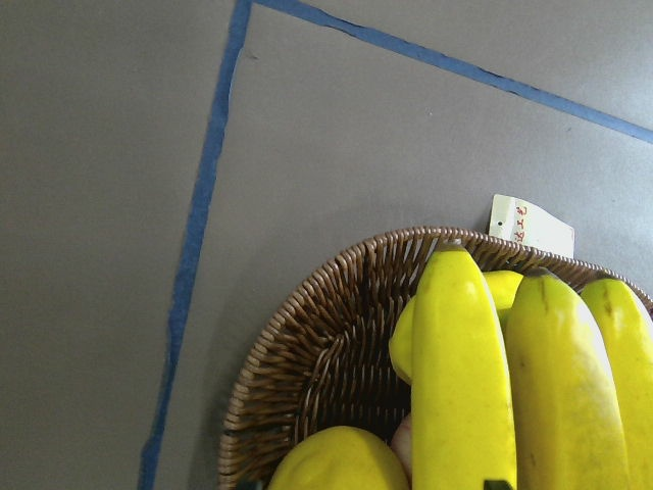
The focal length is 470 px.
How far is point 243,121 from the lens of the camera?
265 mm

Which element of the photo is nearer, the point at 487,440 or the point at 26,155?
the point at 487,440

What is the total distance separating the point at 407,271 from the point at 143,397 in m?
0.154

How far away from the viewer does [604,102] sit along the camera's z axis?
0.357 m

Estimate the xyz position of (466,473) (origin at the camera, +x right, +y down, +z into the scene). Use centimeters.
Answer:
(4.9, 8.0, 16.5)

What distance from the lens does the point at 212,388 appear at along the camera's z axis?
250 millimetres

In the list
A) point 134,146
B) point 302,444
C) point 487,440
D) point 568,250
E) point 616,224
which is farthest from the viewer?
point 616,224

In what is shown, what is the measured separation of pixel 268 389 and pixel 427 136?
18.3cm

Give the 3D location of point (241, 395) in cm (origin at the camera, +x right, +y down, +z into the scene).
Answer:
(-3.9, 6.8, 21.2)

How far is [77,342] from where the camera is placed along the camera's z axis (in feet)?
0.760

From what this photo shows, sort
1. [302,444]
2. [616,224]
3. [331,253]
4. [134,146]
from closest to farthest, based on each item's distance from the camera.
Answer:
[302,444] → [134,146] → [331,253] → [616,224]

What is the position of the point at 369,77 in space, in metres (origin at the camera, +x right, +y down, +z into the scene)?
(0.026, -0.103, 0.293)

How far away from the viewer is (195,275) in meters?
0.252

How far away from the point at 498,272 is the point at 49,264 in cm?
23.5

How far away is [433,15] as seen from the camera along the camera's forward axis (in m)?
0.312

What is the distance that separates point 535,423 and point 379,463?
0.214 ft

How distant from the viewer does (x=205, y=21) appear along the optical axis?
262mm

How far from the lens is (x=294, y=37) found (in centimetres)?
27.9

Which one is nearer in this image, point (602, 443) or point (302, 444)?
point (602, 443)

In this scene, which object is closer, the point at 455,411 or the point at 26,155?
the point at 455,411

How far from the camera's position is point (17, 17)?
232mm

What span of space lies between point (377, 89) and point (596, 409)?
0.209 m

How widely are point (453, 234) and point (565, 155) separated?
0.151m
